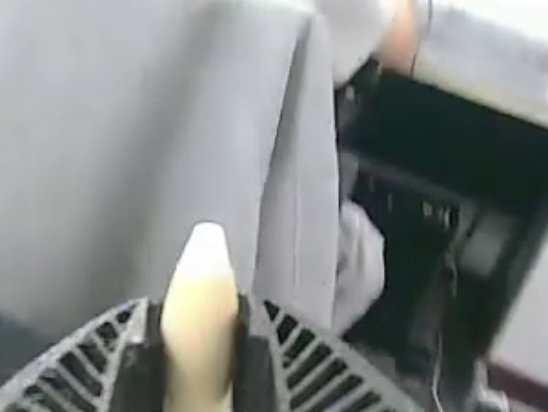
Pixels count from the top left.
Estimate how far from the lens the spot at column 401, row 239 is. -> 1.719 meters
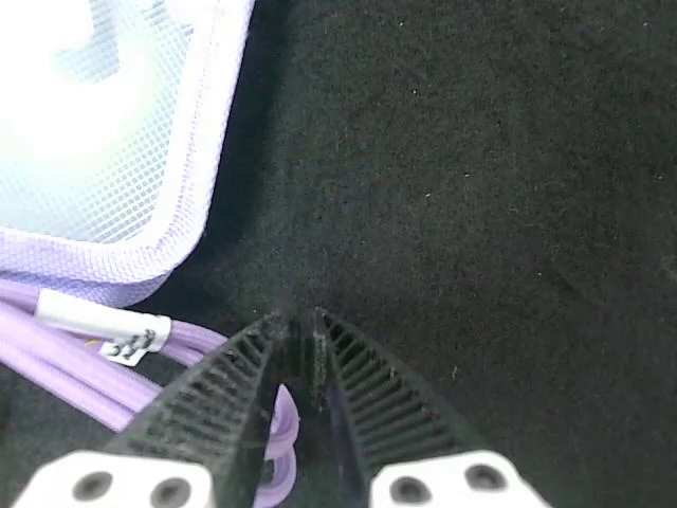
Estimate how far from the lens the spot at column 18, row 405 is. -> 0.140 meters
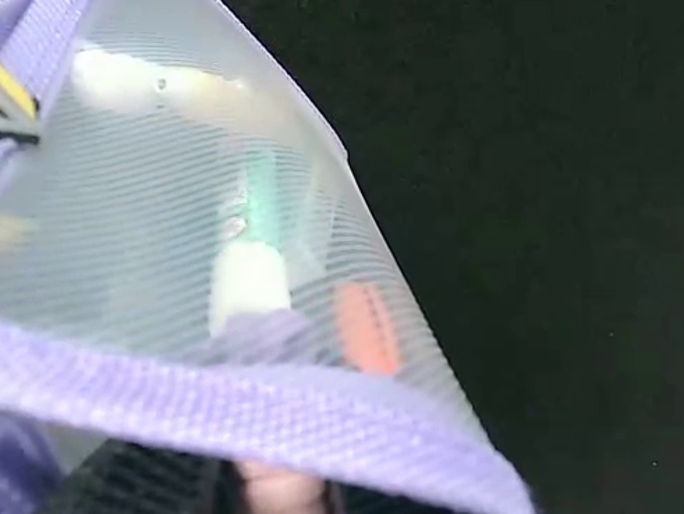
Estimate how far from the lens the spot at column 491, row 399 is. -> 0.305 meters
